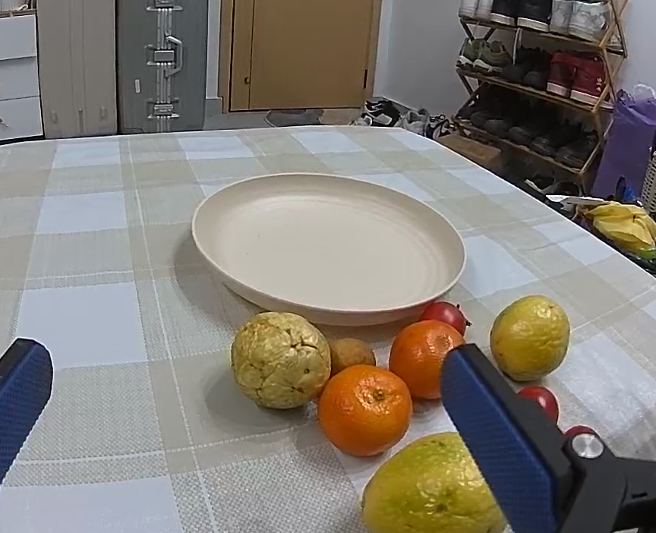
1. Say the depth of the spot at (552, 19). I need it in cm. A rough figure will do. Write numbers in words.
one hundred sixty-seven centimetres
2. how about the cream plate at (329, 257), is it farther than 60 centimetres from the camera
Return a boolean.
false
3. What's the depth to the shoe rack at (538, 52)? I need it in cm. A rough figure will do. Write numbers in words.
one hundred ninety-six centimetres
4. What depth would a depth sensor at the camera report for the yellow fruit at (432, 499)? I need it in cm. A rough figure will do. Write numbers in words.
sixteen centimetres
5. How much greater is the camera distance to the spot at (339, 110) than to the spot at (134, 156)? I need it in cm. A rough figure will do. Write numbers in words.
two hundred ninety-five centimetres
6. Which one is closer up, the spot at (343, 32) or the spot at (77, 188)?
the spot at (77, 188)
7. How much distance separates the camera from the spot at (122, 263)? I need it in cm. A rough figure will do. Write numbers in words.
thirty-six centimetres
